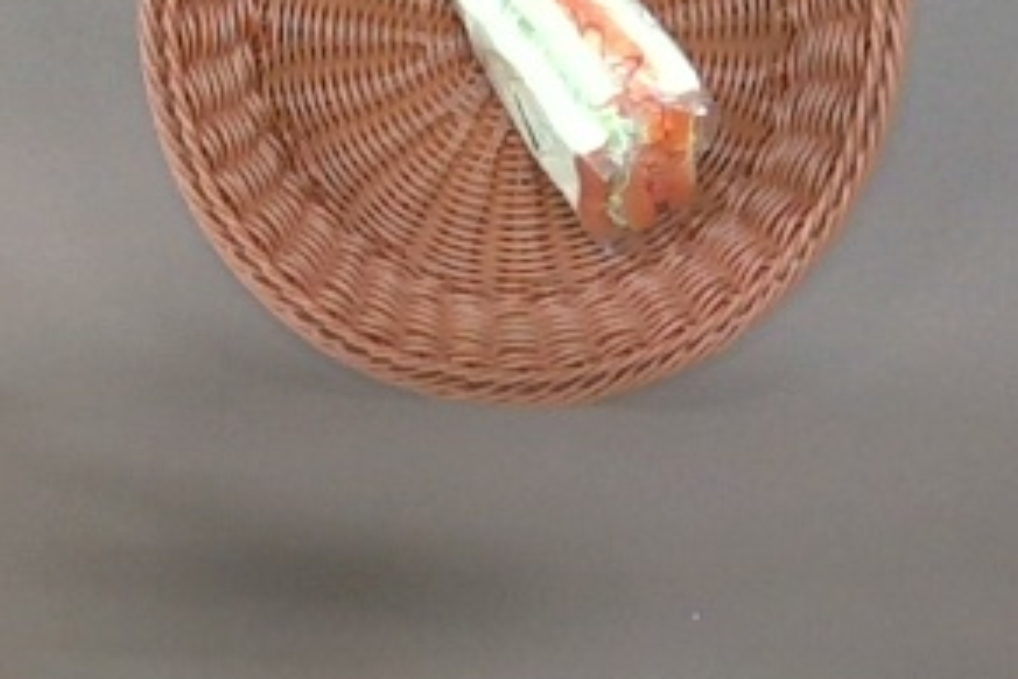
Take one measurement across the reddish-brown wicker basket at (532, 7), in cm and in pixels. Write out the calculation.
True size ≈ 29.0 cm
Endpoints: (145, 7), (904, 7)
Size in the image = 904 − 145 = 759 px
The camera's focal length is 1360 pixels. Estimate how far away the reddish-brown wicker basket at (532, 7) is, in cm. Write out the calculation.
Distance = focal length × true size / size in the image = 1360 × 29.0 / 759 = 52.0 cm
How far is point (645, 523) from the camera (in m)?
0.633
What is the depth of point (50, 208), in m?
0.608
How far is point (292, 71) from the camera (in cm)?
57.2
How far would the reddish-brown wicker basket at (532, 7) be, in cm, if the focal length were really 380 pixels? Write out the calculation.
Distance = focal length × true size / size in the image = 380 × 29.0 / 759 = 14.5 cm
